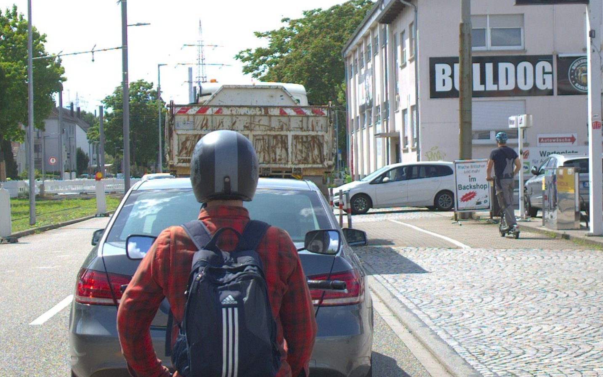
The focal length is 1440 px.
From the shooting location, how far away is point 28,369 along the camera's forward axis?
11.1 meters

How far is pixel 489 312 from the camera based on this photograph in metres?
14.8

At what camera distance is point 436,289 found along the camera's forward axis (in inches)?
693

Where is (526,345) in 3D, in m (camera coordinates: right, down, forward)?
(1.90, 1.31, 12.16)

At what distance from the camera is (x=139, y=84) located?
69.9 meters

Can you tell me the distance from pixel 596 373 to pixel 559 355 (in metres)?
1.02

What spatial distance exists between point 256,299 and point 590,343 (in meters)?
7.91

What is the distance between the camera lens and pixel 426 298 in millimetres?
16554

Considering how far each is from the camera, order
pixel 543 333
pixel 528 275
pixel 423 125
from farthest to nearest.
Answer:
pixel 423 125 > pixel 528 275 > pixel 543 333

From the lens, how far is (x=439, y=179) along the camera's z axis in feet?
153

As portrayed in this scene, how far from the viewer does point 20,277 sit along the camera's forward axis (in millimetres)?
20092

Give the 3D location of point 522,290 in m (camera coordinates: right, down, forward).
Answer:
(2.61, 1.20, 17.04)

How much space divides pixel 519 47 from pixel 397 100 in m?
14.4

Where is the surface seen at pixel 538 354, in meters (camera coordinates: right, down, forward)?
(1.90, 1.33, 11.58)

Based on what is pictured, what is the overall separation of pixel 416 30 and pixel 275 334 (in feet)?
168

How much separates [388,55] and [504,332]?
5538 cm

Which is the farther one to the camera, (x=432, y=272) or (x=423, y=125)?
(x=423, y=125)

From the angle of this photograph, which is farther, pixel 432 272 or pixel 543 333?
pixel 432 272

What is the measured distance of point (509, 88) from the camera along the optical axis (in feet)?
163

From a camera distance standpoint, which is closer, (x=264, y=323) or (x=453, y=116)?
(x=264, y=323)

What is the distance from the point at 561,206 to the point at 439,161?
1246cm

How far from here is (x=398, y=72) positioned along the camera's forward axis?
6323 centimetres

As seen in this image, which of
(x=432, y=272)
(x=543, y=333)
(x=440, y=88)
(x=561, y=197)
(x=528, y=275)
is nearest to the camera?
(x=543, y=333)
